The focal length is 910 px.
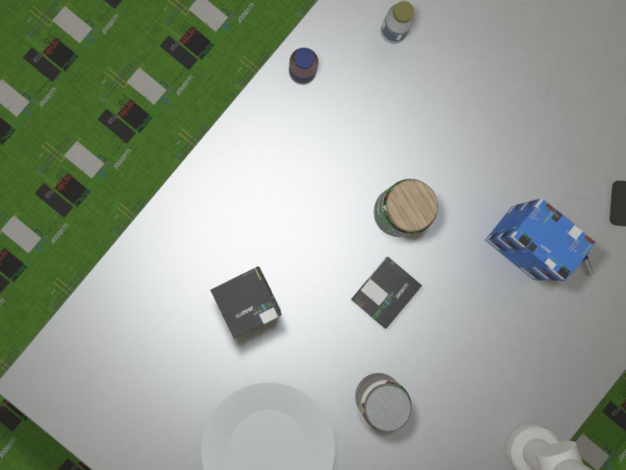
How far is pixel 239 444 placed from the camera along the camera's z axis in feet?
4.647

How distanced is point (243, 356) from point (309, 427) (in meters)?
0.151

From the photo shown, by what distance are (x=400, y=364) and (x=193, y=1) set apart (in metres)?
1.112

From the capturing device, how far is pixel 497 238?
53.85 inches

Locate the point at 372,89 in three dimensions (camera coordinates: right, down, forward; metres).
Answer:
(0.095, -0.233, 1.451)

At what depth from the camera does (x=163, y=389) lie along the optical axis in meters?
1.419

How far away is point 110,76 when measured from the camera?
2.121m

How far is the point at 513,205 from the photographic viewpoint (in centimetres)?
144.3

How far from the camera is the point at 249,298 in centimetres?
122.8

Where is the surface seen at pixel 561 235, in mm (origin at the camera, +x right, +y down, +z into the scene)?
(354, 1, 1288)

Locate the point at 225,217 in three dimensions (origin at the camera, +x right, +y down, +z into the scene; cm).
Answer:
(-13.8, -2.8, 143.3)

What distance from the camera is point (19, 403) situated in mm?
1408

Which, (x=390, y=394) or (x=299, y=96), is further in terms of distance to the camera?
(x=299, y=96)

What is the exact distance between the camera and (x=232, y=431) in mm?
1416

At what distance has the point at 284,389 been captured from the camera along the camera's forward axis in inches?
55.47

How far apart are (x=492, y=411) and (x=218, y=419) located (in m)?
0.433

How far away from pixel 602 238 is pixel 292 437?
59.0 cm

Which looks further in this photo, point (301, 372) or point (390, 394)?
point (301, 372)

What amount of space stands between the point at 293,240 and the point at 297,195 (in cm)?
7.2

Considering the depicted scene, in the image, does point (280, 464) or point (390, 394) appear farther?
point (280, 464)

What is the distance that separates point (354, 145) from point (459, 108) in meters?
0.181
